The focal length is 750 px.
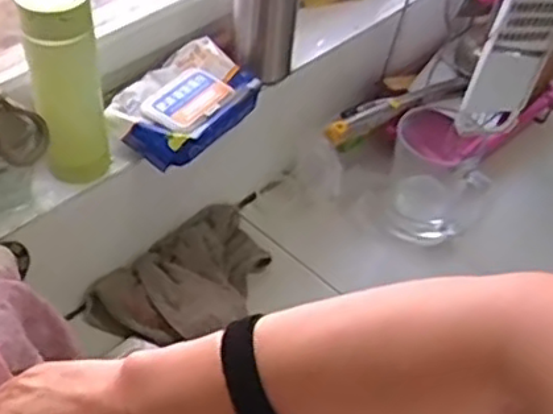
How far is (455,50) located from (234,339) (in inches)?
34.15

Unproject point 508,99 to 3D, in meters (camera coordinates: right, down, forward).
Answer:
(0.290, -0.131, 0.969)

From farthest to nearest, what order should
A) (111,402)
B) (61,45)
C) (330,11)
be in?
(330,11), (61,45), (111,402)

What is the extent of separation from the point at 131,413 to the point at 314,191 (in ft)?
2.034

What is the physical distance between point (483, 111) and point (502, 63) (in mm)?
66

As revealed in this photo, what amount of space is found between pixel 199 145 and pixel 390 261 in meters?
0.340

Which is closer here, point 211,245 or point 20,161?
point 20,161

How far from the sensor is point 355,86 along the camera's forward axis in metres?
1.098

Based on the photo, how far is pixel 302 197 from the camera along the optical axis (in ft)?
3.274

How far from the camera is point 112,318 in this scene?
0.817 meters

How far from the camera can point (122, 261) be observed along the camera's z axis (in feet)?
3.003

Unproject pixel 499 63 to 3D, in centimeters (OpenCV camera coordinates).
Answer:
(26.4, -16.6, 92.4)

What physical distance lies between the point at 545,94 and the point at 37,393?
100.2cm

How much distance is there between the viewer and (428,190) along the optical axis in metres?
1.042

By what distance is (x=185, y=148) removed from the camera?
0.755 metres

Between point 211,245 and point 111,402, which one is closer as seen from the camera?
point 111,402

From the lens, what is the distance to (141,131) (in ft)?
2.494

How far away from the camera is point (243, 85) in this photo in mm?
838

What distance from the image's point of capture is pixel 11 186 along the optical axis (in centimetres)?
68.8

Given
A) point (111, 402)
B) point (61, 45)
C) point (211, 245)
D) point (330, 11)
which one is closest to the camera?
point (111, 402)

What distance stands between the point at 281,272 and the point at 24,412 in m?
0.523

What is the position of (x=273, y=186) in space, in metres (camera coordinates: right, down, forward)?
(-0.004, -0.025, 0.999)
